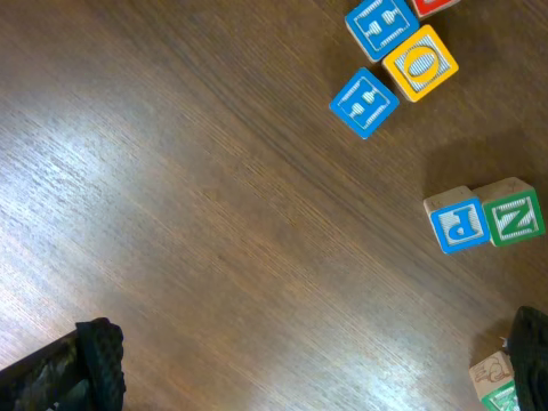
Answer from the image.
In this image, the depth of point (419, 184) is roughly 25 centimeters.
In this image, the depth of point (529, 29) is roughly 20 centimeters.
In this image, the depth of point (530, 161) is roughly 22 centimeters.
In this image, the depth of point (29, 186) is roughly 33 centimeters.
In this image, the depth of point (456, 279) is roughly 26 centimeters.
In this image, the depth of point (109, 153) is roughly 30 centimeters.
